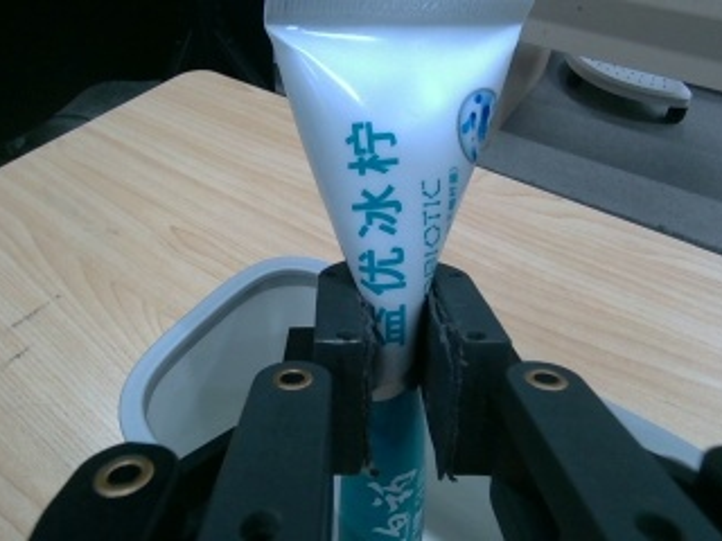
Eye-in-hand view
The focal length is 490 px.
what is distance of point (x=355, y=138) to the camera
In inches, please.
Roughly 3.1 in from the viewpoint.
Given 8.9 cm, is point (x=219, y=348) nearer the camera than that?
no
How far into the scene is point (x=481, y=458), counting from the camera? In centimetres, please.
Approximately 8.0 cm.
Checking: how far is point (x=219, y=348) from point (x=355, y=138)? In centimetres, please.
roughly 9.6 cm
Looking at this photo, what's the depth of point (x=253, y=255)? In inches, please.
I'd say 12.3 in.
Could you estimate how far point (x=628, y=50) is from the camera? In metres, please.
Around 1.107 m.
